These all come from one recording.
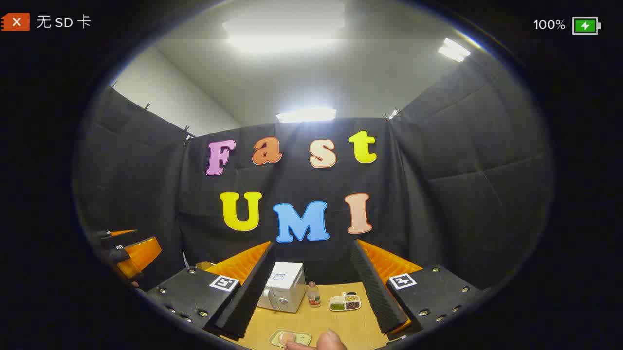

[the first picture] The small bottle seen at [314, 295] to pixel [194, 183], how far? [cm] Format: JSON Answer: {"answer_cm": 121.4}
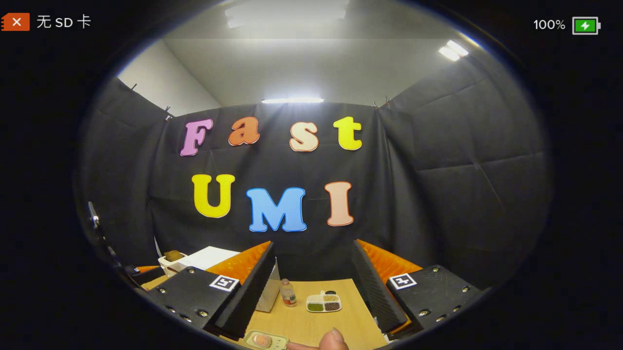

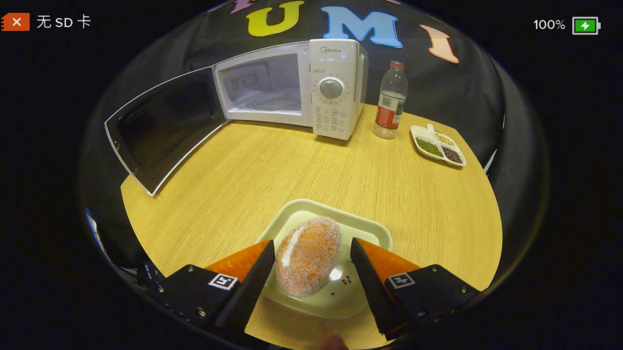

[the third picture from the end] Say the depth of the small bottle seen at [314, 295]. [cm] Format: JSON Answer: {"answer_cm": 50.9}
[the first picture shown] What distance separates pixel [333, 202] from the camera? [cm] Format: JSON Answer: {"answer_cm": 91.3}
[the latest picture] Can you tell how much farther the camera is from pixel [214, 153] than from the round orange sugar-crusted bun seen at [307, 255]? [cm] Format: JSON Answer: {"answer_cm": 19.1}
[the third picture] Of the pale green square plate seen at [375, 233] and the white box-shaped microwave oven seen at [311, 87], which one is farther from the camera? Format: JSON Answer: {"answer": "white box-shaped microwave oven"}
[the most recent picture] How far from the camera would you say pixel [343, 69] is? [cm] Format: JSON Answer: {"answer_cm": 18.8}
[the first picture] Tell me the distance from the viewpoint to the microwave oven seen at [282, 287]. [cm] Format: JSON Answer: {"answer_cm": 46.1}
